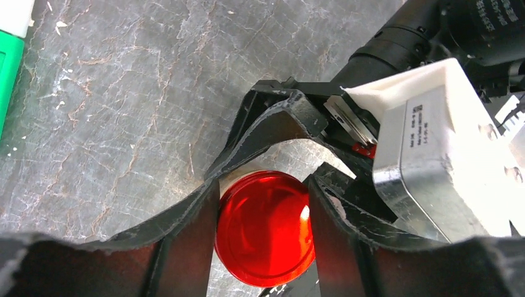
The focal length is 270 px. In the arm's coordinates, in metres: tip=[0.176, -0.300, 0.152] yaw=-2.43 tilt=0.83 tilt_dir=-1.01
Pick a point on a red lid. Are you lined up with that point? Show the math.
Red lid: at (263, 241)
Where the gripper would land, going straight down: (263, 182)
Offset right in the image ≈ -0.002 m
Offset up in the image ≈ -0.030 m
Image right, in the arm's axes = (cos(yaw), sin(yaw)) = (cos(-2.43), sin(-2.43)) = (-0.757, -0.653)
Image up, in the arm's axes = (-sin(yaw), cos(yaw)) = (0.653, -0.757)
Move = offset right × image right + offset up × image up = -0.002 × (-0.757, -0.653) + (-0.030) × (0.653, -0.757) = (-0.018, 0.024) m
Target = tip + move = (0.176, -0.300) + (-0.018, 0.024) = (0.158, -0.276) m
Distance to move = √((-0.018)² + 0.024²) = 0.030 m
Lined up (within 0.02 m)? 0.030 ≥ 0.02, so no
